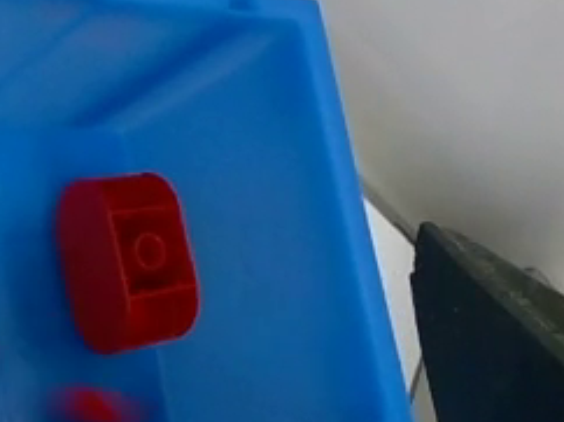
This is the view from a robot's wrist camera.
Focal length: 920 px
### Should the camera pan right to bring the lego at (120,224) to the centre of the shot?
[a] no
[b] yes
a

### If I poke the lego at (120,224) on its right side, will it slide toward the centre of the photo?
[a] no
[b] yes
a

